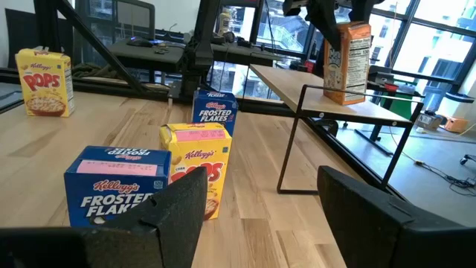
Question: At what distance from the camera does the blue cereal box at x=114, y=176 appear, in inches? No need to be exact.
Answer: 7

Question: Now determine: the yellow cereal box at x=43, y=65 or the orange box at x=346, y=62, which is farther from the camera?
Answer: yellow cereal box

Question: What is the longest dimension of the yellow cereal box at x=43, y=65, in inches? No need to be exact.
Answer: 5

